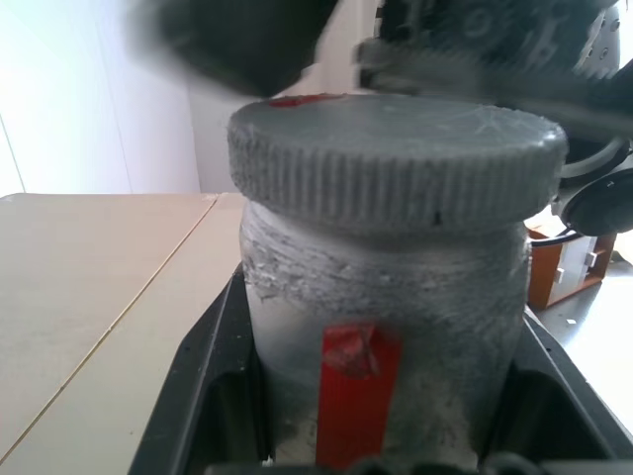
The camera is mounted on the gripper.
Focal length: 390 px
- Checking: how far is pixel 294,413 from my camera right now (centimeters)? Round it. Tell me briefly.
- Roughly 6 cm from the viewpoint.
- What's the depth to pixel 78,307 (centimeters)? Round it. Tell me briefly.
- 38 cm.
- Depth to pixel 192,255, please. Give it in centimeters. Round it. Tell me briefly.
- Approximately 49 cm.
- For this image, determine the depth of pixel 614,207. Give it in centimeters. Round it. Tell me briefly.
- Maybe 24 cm.
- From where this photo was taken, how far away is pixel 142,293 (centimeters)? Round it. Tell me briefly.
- Depth: 41 cm.
